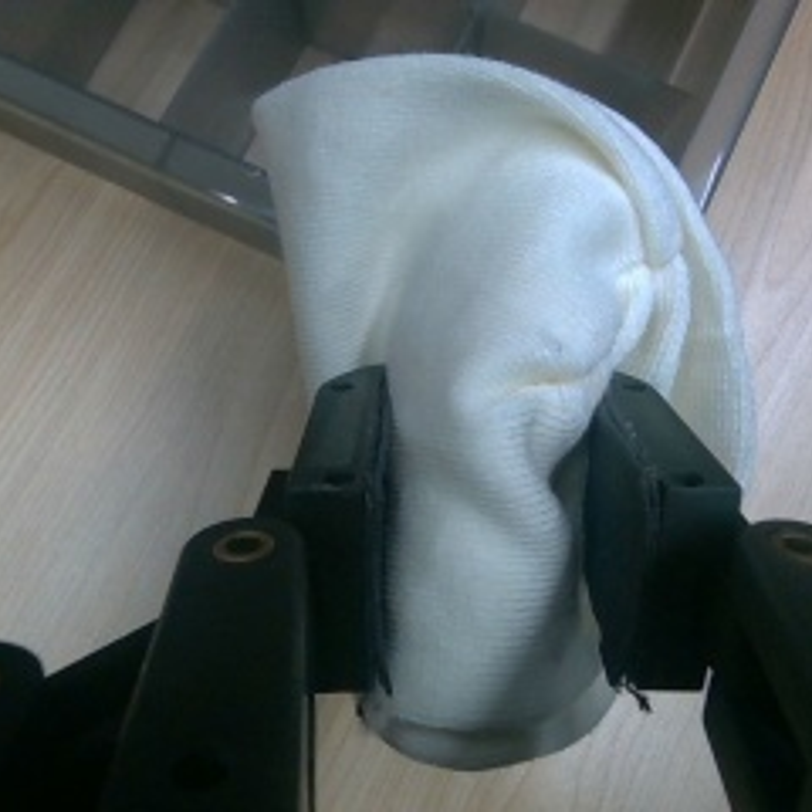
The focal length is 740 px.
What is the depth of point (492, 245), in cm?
9.3
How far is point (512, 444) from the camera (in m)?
0.088
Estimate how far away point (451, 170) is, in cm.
9.9
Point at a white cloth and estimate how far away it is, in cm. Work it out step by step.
Pixel: (505, 258)
Endpoints: (466, 58), (592, 723)
Size in the image = √((592 - 466)² + (723 - 58)²) = 677 px
Actual size ≈ 9.0 cm
Depth = focal length · actual size / size in the image = 740 · 9.0 / 677 = 9.8 cm
